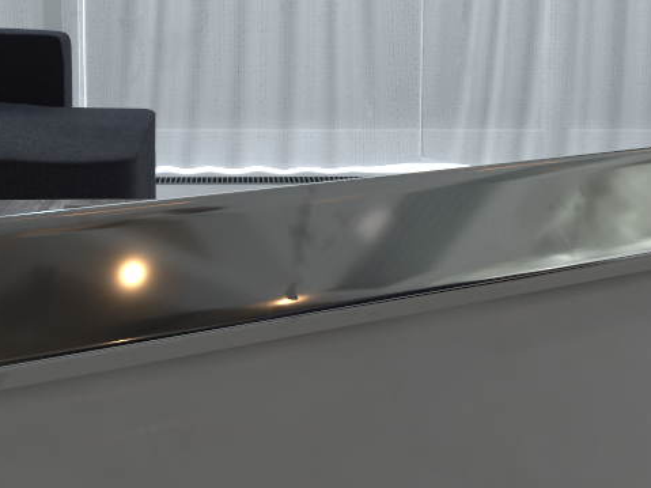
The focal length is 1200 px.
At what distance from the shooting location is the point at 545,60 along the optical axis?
406 centimetres

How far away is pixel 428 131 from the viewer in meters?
4.06

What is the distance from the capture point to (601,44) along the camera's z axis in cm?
404

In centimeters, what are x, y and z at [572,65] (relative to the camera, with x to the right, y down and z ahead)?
(84, -60, 403)

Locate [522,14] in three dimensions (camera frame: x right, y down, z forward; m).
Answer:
(0.67, -0.77, 3.99)

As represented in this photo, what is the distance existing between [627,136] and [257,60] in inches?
51.5

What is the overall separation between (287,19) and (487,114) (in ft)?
2.47

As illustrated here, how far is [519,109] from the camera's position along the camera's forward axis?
4046 millimetres

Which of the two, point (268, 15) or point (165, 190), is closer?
point (165, 190)

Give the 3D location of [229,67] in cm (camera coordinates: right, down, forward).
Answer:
(-32, -59, 396)

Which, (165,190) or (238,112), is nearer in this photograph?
(165,190)

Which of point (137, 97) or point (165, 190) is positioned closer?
point (165, 190)

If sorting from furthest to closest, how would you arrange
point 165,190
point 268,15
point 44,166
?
point 268,15, point 165,190, point 44,166

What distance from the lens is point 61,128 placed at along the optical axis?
2.88 m

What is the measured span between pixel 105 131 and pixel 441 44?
150 centimetres

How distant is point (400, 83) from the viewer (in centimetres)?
402

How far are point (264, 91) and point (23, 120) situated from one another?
1226mm

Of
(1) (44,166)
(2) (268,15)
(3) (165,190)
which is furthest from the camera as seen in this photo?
(2) (268,15)

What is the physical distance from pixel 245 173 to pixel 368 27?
25.1 inches

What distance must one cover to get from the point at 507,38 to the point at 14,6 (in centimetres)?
165

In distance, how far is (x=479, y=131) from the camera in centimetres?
406

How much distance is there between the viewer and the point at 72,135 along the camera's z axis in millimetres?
2846

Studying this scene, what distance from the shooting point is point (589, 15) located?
13.3 feet
